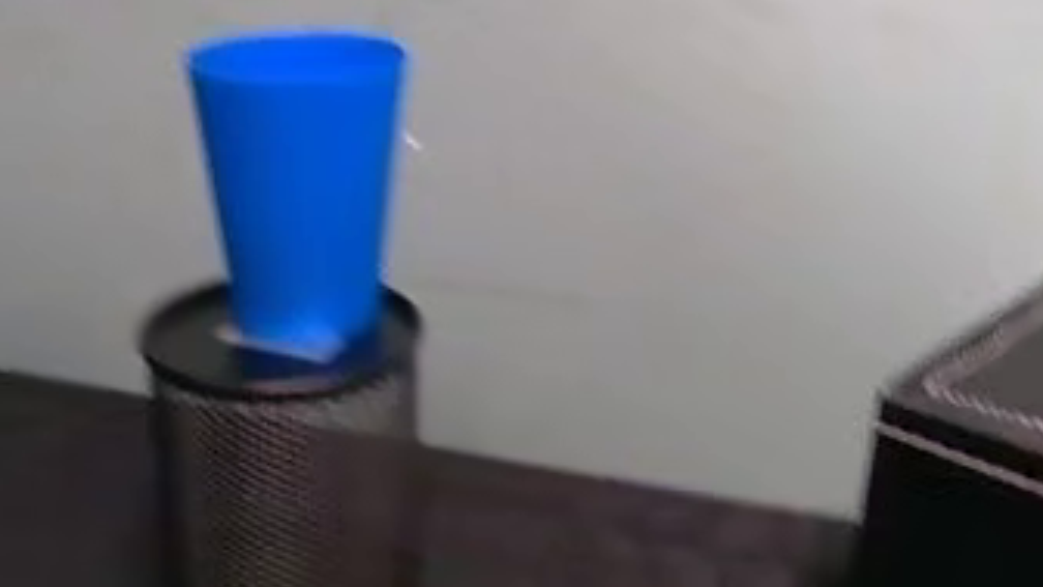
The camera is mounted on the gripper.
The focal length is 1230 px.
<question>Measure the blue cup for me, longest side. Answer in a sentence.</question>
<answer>Taking its longest dimension, the blue cup measures about 0.098 m.</answer>
